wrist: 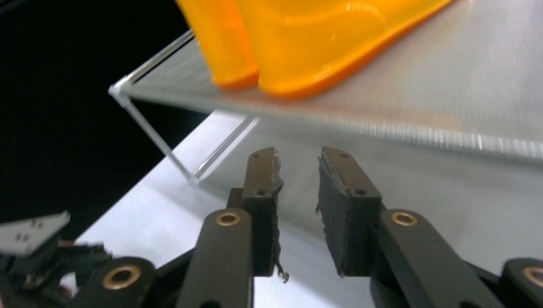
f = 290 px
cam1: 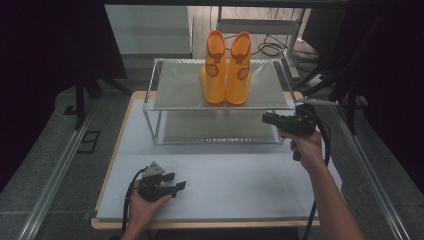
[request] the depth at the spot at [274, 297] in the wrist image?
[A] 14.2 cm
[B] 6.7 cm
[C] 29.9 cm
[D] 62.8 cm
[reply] [C] 29.9 cm
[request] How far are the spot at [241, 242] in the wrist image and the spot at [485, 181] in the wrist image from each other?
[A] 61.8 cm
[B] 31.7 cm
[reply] [B] 31.7 cm
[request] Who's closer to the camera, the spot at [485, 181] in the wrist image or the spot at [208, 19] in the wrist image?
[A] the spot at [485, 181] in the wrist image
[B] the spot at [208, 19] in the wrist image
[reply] [B] the spot at [208, 19] in the wrist image
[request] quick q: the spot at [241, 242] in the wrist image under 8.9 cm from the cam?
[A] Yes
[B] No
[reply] [A] Yes
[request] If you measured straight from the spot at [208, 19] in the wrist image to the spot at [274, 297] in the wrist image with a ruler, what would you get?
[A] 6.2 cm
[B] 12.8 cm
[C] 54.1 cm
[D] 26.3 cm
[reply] [D] 26.3 cm
